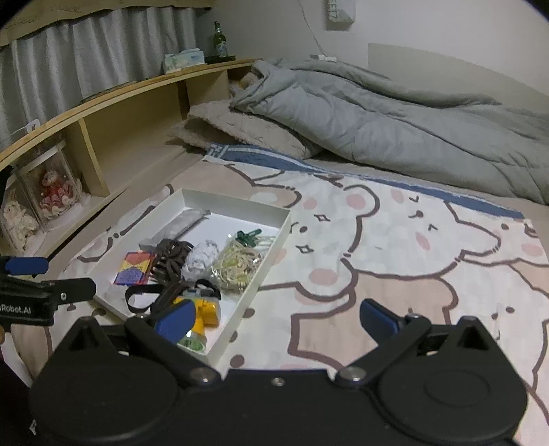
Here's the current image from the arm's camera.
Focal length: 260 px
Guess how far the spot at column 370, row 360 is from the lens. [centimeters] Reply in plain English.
From where the picture was taken, the spot at column 370, row 360 is about 6.0 cm away.
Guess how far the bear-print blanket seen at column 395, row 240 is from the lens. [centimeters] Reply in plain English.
From where the picture was taken, the bear-print blanket seen at column 395, row 240 is about 46.0 cm away.
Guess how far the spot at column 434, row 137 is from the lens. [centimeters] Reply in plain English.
From where the picture was taken, the spot at column 434, row 137 is about 64.1 cm away.
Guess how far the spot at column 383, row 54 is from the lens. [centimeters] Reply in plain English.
From where the picture was taken, the spot at column 383, row 54 is about 89.7 cm away.
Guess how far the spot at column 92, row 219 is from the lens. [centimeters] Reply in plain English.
From where the picture was taken, the spot at column 92, row 219 is about 59.3 cm away.
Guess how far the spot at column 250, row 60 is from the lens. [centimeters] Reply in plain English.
From where the picture was taken, the spot at column 250, row 60 is about 105.2 cm away.
